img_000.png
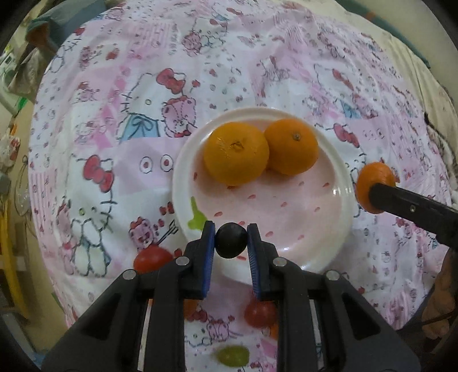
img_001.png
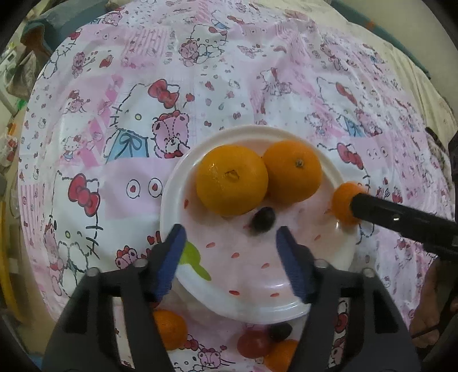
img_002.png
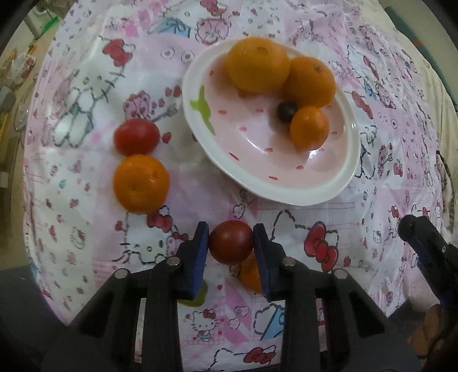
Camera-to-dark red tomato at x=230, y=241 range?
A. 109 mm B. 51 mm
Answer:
A
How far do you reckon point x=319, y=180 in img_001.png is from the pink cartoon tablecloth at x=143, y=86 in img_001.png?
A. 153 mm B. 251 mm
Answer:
B
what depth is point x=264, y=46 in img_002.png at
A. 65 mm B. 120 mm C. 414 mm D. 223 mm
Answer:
B
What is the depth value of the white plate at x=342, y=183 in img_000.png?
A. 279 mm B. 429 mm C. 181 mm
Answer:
C
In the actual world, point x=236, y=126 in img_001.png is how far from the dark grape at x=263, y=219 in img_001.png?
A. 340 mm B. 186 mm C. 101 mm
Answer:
C
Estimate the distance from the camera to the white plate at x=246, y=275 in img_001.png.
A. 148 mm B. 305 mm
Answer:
A
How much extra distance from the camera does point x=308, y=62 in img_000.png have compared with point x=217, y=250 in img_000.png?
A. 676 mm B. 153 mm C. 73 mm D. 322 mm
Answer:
B
